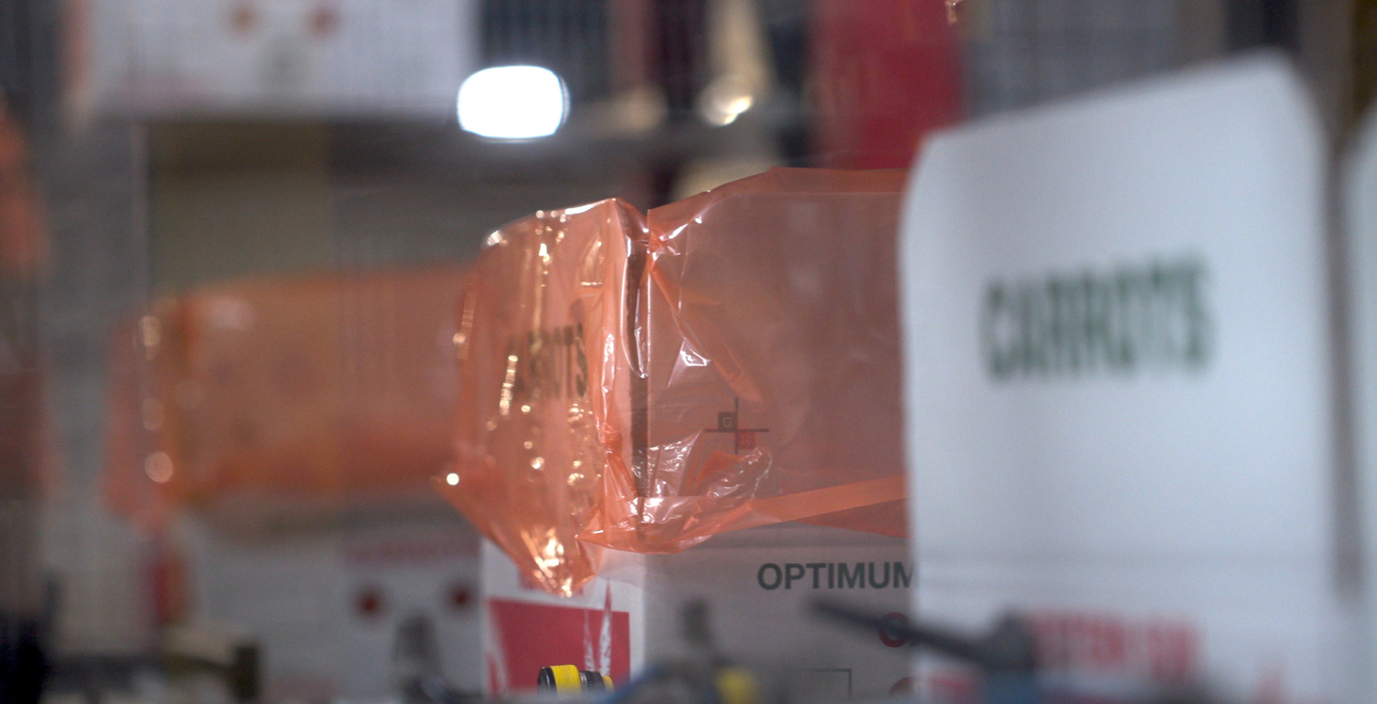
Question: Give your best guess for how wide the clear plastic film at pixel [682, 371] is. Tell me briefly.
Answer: Something like 45 cm.

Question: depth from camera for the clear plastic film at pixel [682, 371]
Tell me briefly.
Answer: The depth is 167 cm.

